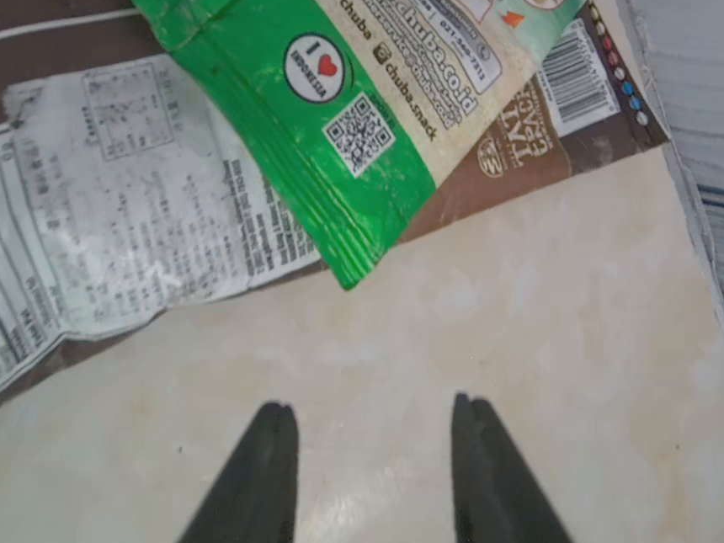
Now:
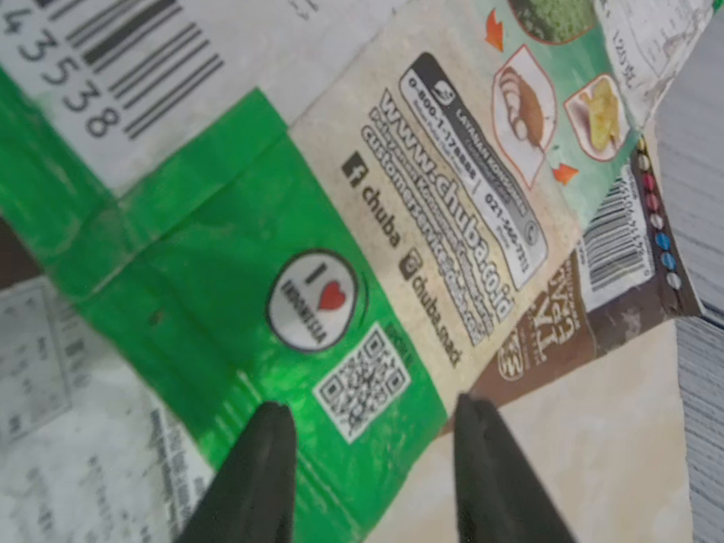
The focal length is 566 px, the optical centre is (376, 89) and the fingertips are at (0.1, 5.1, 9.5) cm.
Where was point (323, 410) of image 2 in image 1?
[331, 146]
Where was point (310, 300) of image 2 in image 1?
[312, 66]
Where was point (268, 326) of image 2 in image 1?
[285, 79]
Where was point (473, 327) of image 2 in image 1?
[443, 113]
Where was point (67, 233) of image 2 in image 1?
[162, 10]
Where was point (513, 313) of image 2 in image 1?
[480, 113]
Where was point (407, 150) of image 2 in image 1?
out of view
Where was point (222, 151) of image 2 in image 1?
out of view
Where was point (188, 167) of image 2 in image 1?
out of view
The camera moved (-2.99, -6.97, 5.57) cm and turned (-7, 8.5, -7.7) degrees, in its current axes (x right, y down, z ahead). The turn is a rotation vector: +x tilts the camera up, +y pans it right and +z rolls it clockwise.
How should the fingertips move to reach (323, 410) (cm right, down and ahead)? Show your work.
Same point in image 1: (331, 146)
Lens distortion: small
With the camera's turn undone = (331, 146) rotated by (7, -8.5, 7.7) degrees = (243, 65)
Parallax in y = 65 − 410 = -345 px
Pixels from centre = 65 − 89 = -24 px
Depth = (focal length × move down − pixels from centre × move ahead) ÷ parallax = (566 × (-6.97) − (-24) × 5.57) ÷ (-345) = (-3945.02 − (-133.68)) ÷ (-345) = -3811.34 ÷ (-345) = 11.0 cm
Right of the camera ≈ -1.0 cm
Down from the camera ≈ 5.8 cm
From the fingertips = (right, down, depth) − fingertips = (-1.0, 5.8, 11.0) − (0.1, 5.1, 9.5) = (-1.1, 0.7, 1.5) cm
Would closing now pinch that exact spot? maybe
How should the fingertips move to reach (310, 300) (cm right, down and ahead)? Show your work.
Same point in image 1: (312, 66)
Lens distortion: small
With the camera's turn undone = (312, 66) rotated by (7, -8.5, 7.7) degrees = (232, -20)
Parallax in y = -20 − 300 = -320 px
Pixels from centre = -20 − 89 = -109 px
Depth = (focal length × move down − pixels from centre × move ahead) ÷ parallax = (566 × (-6.97) − (-109) × 5.57) ÷ (-320) = (-3945.02 − (-607.13)) ÷ (-320) = -3337.89 ÷ (-320) = 10.4 cm
Right of the camera ≈ -1.2 cm
Down from the camera ≈ 3.6 cm
From the fingertips = (right, down, depth) − fingertips = (-1.2, 3.6, 10.4) − (0.1, 5.1, 9.5) = (-1.3, -1.5, 0.9) cm
Would closing now pinch that exact spot? maybe
